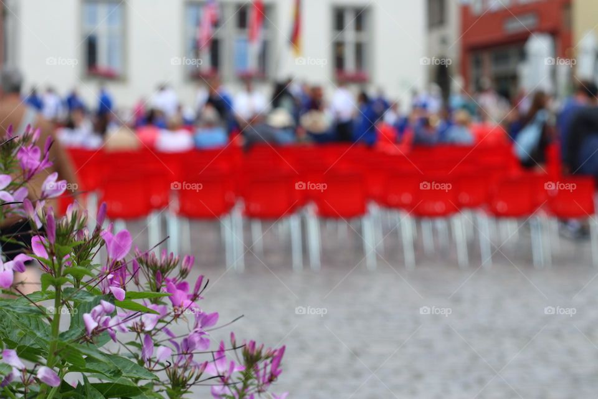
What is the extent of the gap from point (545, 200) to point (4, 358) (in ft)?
28.6

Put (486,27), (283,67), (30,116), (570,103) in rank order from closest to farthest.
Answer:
(30,116) → (570,103) → (283,67) → (486,27)

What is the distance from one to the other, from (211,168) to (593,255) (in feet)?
13.8

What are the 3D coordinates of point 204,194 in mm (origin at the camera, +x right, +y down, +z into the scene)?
(-884, -49, 8820)

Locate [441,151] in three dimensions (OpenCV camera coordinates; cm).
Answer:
(191, -64, 1270)

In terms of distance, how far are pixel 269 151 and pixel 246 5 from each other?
1725cm

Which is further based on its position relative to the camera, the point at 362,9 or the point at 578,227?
the point at 362,9

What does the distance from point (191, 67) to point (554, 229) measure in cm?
1823

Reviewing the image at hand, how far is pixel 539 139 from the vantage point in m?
12.2

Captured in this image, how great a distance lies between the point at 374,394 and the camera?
470cm

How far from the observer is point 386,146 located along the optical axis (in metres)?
18.1

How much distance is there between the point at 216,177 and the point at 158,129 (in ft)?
26.2

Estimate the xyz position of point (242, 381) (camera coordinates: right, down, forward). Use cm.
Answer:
(-9, 30, 157)

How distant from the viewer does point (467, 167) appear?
10.0 m

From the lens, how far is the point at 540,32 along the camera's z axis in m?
38.9

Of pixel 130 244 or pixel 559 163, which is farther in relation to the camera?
pixel 559 163

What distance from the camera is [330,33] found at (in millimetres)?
29750

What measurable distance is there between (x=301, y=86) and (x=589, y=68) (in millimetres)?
7385

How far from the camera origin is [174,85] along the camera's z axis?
2817 centimetres

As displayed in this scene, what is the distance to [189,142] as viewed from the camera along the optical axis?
1387 cm

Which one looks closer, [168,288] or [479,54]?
[168,288]

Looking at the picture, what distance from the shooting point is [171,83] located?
2786 cm

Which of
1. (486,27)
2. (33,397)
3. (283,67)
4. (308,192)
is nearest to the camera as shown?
(33,397)
